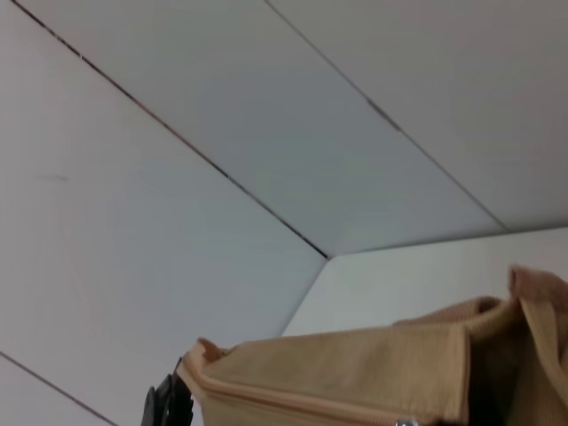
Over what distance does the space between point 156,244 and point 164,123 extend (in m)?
0.198

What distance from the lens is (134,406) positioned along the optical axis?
806 mm

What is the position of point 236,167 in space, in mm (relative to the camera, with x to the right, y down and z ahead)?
(-87, -77, 871)

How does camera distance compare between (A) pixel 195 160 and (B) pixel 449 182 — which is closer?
(B) pixel 449 182

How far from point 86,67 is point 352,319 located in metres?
0.558

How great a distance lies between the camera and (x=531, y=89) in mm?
443

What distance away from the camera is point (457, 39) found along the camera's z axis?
17.53 inches

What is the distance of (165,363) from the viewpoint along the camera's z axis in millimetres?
831

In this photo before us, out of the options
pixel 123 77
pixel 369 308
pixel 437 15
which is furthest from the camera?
pixel 123 77

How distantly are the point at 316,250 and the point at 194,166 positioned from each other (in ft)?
0.834

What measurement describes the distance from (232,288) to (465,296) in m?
0.418

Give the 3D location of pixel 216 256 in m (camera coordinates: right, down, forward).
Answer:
(-0.121, 0.070, 0.881)

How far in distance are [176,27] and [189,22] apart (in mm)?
37

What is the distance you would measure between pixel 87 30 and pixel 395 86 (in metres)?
0.501

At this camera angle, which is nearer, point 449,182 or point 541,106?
point 541,106

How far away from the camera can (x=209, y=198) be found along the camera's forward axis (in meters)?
0.891

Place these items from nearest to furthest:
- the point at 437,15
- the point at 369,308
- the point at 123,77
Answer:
1. the point at 437,15
2. the point at 369,308
3. the point at 123,77

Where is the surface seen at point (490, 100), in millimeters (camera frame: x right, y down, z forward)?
(176, -100, 476)

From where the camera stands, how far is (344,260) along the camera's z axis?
88.4cm

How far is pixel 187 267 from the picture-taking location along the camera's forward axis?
862mm

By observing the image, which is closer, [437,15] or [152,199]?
[437,15]

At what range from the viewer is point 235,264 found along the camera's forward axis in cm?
89.1

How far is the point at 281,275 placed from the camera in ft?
3.004
